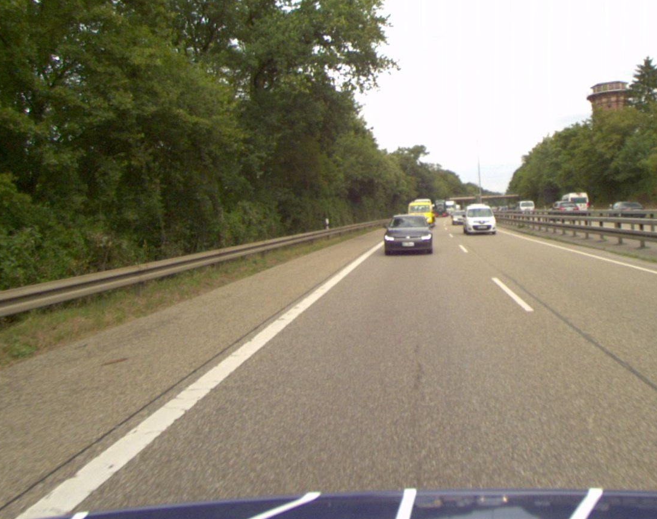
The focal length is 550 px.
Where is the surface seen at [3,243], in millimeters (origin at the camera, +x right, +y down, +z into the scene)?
(-6334, -379, 12103)

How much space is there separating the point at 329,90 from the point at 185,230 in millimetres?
11884

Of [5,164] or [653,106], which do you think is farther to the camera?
[653,106]

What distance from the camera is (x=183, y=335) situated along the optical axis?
8.41 m

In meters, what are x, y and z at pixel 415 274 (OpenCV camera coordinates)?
(2.30, 0.38, 13.92)

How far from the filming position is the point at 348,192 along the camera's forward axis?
186 ft

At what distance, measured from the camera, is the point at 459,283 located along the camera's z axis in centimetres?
1190

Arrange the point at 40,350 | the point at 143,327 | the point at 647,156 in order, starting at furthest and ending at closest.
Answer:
the point at 647,156 → the point at 143,327 → the point at 40,350

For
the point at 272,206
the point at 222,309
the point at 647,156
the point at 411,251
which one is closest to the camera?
the point at 222,309

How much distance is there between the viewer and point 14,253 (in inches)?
471

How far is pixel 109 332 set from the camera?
876 cm

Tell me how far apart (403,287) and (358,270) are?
4.03 meters

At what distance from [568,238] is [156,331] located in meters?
19.7

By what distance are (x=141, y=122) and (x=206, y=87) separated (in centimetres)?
331

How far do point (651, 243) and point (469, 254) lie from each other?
589cm

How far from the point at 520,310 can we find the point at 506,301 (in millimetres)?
861

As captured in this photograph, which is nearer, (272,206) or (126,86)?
(126,86)

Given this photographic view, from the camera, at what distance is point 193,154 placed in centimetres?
1966

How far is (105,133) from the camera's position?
17.3 m

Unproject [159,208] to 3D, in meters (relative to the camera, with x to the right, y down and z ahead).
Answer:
(-4.96, -1.61, 17.52)

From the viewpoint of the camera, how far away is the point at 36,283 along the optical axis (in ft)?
40.7

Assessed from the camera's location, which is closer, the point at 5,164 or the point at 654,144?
the point at 5,164

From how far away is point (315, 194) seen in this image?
3998cm
